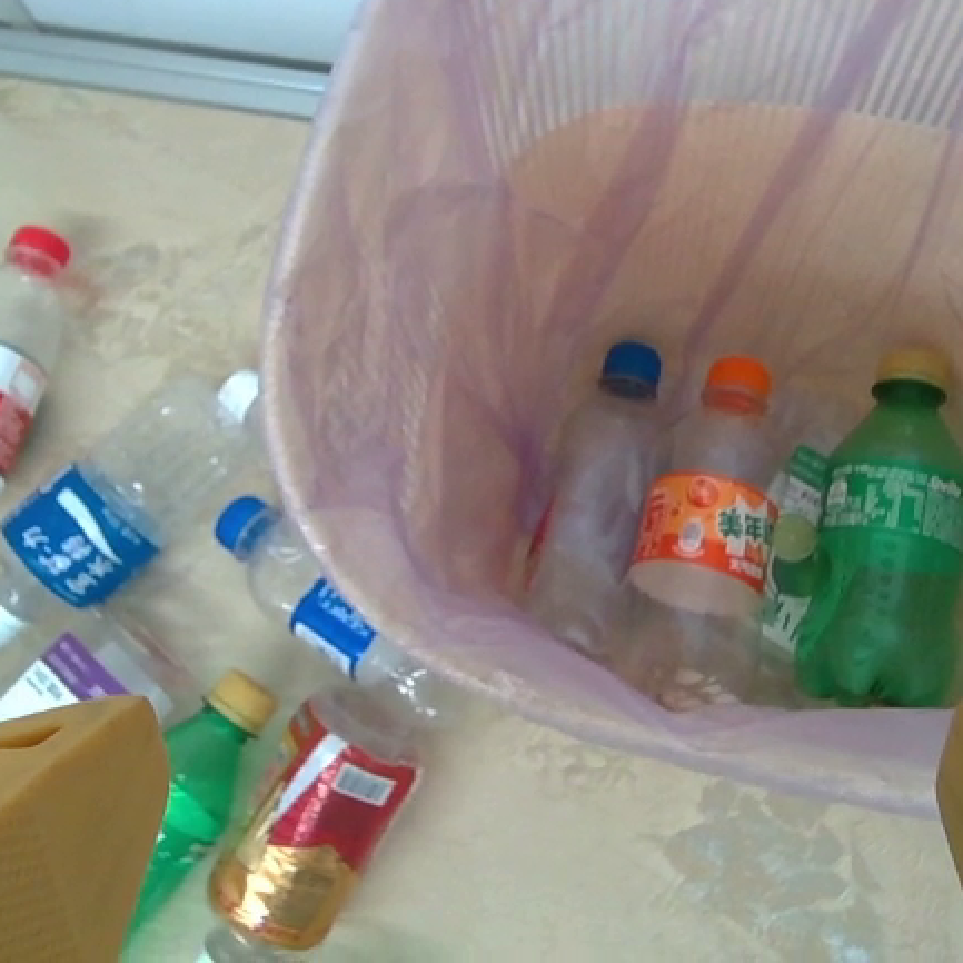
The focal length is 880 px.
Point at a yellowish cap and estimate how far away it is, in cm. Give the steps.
Pixel: (915, 368)
Edges: (881, 361), (949, 372)
Apparent size = √((949 - 881)² + (372 - 361)²) = 69 px
Actual size ≈ 2.9 cm
Distance = focal length · actual size / apparent size = 880 · 2.9 / 69 = 37.0 cm
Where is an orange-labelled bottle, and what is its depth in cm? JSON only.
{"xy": [710, 519], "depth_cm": 36.3}
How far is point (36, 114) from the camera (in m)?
0.605
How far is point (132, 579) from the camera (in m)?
0.458
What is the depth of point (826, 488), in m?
0.393
